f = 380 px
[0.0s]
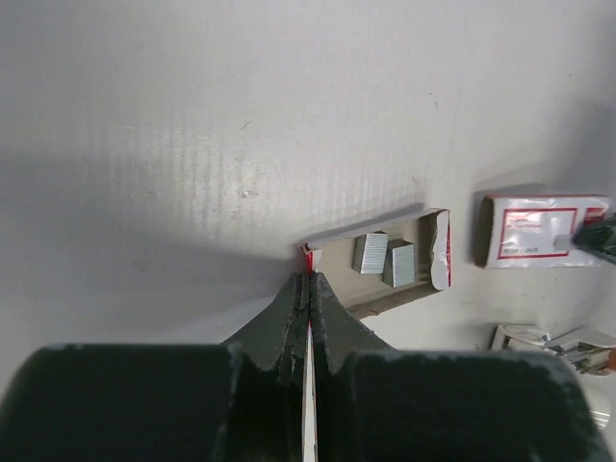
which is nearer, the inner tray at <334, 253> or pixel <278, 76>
pixel <278, 76>
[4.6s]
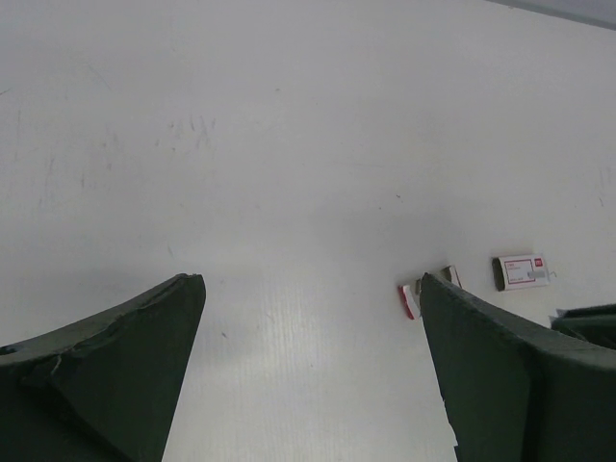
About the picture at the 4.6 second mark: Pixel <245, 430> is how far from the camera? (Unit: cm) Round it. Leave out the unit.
34
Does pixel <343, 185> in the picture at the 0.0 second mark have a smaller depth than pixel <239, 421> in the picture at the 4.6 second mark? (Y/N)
Y
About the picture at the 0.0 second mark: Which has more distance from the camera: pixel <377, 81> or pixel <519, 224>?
pixel <519, 224>
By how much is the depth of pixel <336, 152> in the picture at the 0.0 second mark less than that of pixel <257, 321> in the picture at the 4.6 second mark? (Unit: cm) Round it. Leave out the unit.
21
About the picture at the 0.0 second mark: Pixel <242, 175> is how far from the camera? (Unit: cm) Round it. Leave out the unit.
13
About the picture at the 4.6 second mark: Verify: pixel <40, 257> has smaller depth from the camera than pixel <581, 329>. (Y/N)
N
